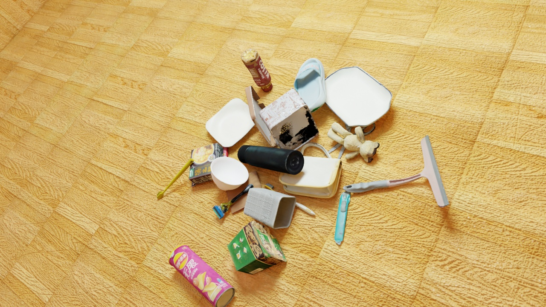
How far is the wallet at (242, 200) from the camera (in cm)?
119.7
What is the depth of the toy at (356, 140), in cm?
112.3
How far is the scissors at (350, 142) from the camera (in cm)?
116.8
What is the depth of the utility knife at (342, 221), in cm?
105.2
